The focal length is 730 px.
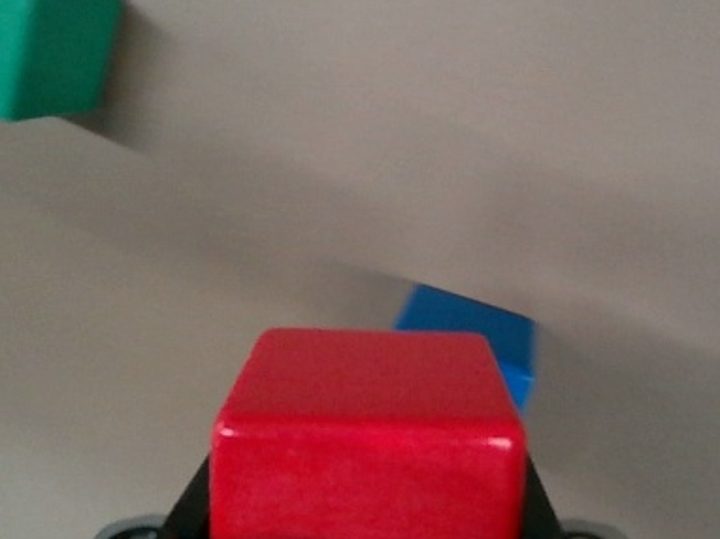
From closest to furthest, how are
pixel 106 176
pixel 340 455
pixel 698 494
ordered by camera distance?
1. pixel 340 455
2. pixel 698 494
3. pixel 106 176

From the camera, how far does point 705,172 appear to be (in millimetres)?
246

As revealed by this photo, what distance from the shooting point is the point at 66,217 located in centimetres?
32.0

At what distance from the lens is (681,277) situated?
0.851ft

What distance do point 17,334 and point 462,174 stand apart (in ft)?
0.710

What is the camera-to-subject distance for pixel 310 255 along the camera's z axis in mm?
296

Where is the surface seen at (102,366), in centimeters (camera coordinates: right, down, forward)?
(-11.3, 4.2, 33.8)

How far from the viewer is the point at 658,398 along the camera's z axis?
276 millimetres

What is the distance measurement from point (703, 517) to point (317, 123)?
0.218 metres

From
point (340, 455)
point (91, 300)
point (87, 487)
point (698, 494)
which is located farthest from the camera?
point (87, 487)

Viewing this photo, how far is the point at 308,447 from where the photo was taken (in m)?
0.119

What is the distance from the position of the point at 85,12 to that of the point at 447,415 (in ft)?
0.728

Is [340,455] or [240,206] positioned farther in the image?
[240,206]

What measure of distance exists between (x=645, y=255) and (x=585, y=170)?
0.039 m

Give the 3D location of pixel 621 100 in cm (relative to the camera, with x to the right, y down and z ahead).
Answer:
(9.2, -5.9, 24.6)

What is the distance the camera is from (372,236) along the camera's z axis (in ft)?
0.939

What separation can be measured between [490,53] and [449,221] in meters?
0.064

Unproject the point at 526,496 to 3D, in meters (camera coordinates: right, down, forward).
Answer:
(0.031, 0.041, 0.133)

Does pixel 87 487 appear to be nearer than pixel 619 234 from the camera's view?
No

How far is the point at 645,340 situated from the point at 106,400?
0.235m

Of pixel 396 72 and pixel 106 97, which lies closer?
pixel 396 72

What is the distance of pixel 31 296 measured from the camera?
33.7 centimetres

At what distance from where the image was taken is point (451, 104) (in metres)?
0.263
